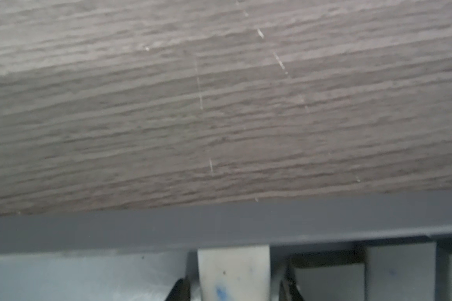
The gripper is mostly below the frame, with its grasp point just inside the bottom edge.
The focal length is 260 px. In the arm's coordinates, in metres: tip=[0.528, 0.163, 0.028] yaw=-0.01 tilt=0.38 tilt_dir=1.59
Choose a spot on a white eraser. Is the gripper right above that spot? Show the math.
White eraser: at (235, 294)
Where the gripper would land: (241, 291)
Error right in the picture ~ -0.001 m
Error up in the picture ~ 0.007 m
Picture right, in the arm's axes = (cos(yaw), sin(yaw)) = (cos(-0.01), sin(-0.01)) = (1.000, -0.010)
Picture up, in the arm's axes = (-sin(yaw), cos(yaw)) = (0.010, 1.000)
Move = error right * picture right + error up * picture up = -0.001 * (1.000, -0.010) + 0.007 * (0.010, 1.000) = (-0.001, 0.007) m
New position = tip + move = (0.528, 0.163) + (-0.001, 0.007) = (0.527, 0.170) m
Length of the move = sqrt((-0.001)**2 + 0.007**2) = 0.007 m
Lined up (within 0.02 m)? 0.007 < 0.02, so yes
